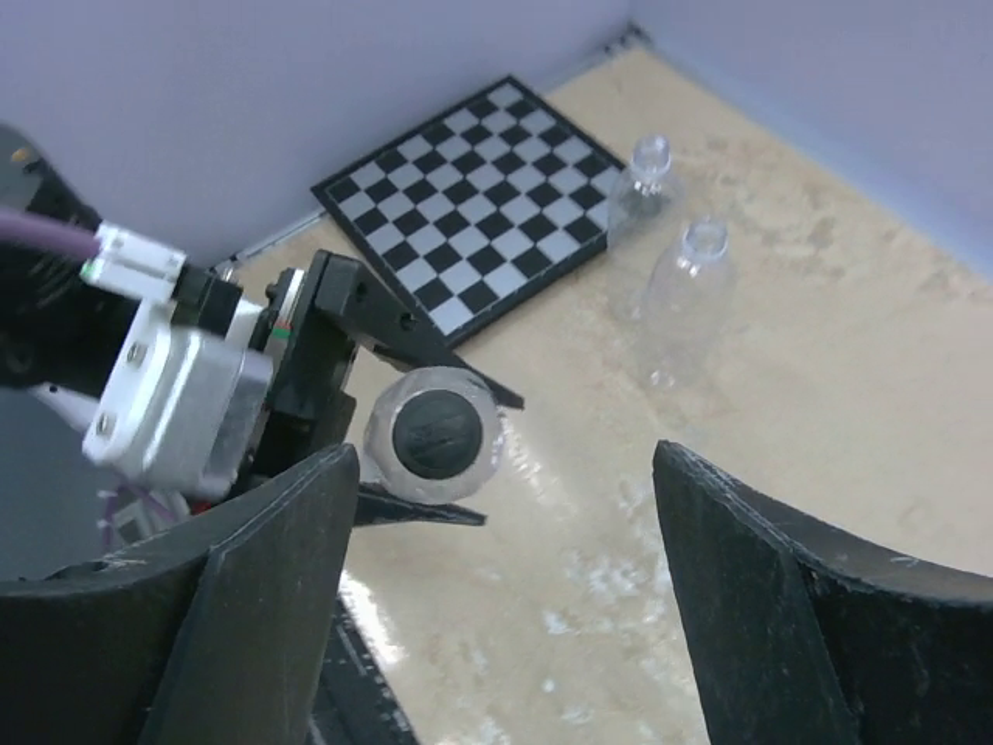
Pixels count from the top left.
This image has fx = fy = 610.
- The cap at [439, 430], left or right of the fingertips, and how much in mm?
- Left by 23 millimeters
- tcp to the cap at [439, 430] along the approach axis, how far
Answer in mm.
- 44 millimeters
